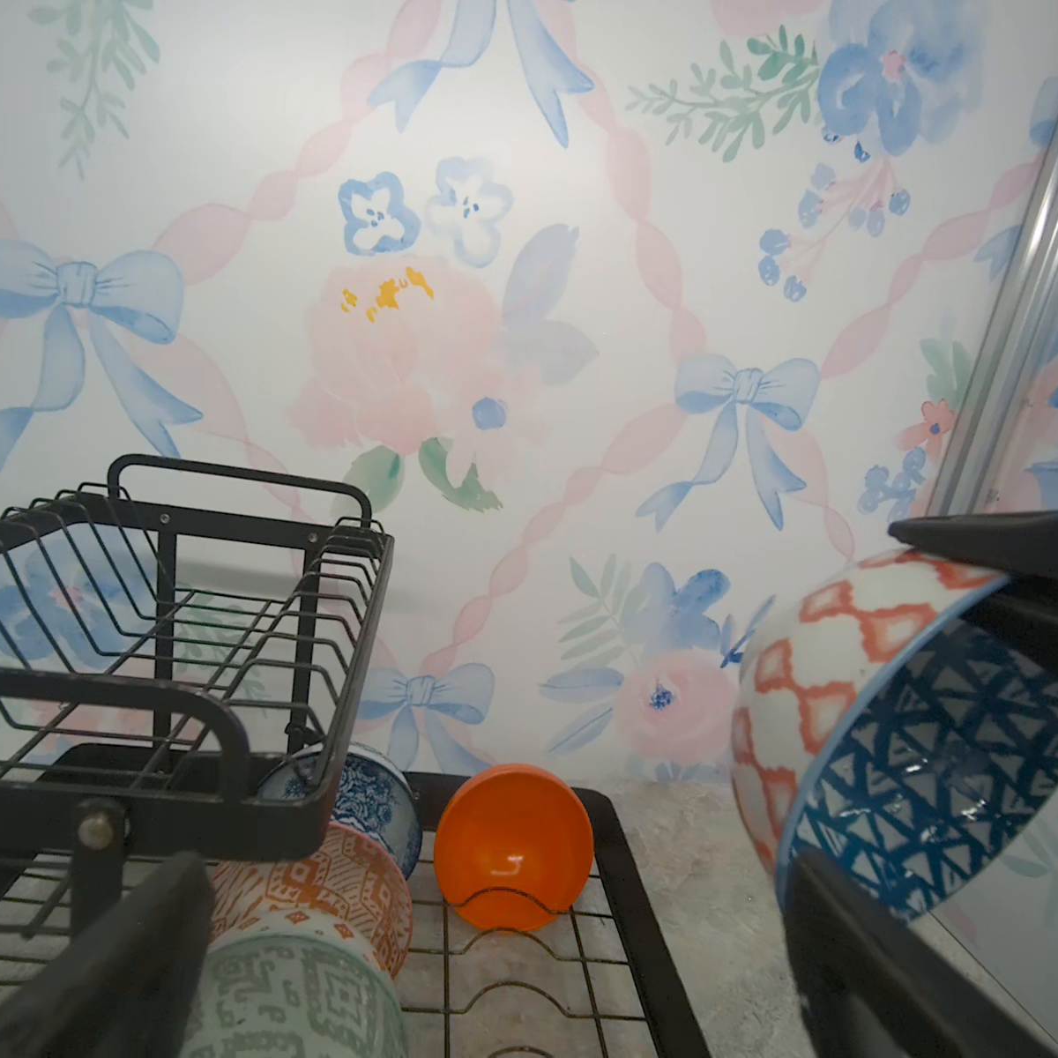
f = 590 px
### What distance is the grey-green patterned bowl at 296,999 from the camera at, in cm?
Around 30.9 cm.

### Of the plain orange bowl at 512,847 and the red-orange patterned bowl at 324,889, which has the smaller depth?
the red-orange patterned bowl

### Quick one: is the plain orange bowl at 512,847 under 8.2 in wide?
Yes

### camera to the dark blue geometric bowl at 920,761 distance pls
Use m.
That's 0.196 m.

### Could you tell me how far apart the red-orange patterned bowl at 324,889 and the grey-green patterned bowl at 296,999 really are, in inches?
I'd say 2.0 in.

